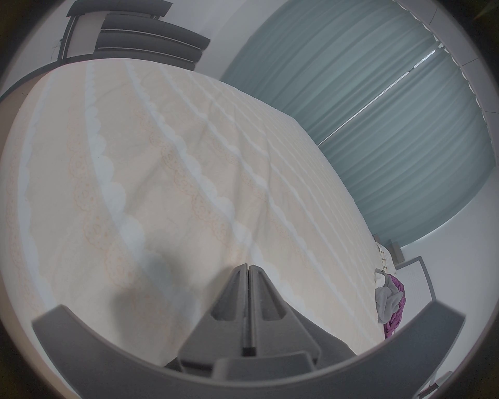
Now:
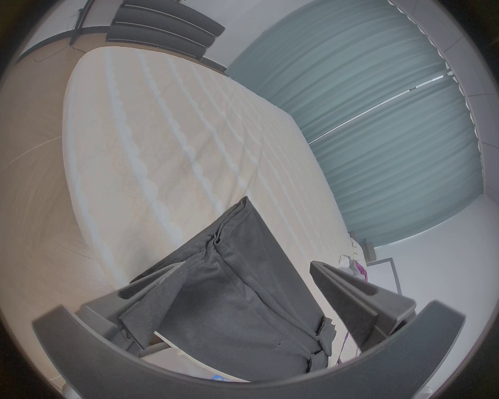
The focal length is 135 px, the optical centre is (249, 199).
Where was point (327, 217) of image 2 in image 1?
[355, 231]
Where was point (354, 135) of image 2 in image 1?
[364, 129]
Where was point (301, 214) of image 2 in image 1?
[334, 245]
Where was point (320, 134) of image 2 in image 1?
[327, 134]
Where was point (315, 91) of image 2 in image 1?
[315, 89]
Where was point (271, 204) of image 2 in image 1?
[296, 253]
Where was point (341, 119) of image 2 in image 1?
[347, 114]
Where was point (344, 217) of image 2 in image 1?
[365, 220]
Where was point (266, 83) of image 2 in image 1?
[262, 89]
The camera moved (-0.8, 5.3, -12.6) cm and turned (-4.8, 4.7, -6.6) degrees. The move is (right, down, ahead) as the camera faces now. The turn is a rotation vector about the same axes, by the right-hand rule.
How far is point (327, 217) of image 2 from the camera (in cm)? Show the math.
Match in image 1: (355, 231)
Lens distortion: too large to triangulate
Estimated depth ~ 67.3 cm
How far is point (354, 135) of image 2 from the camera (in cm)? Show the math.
Match in image 1: (364, 129)
Lens distortion: too large to triangulate
Estimated depth ~ 115.6 cm
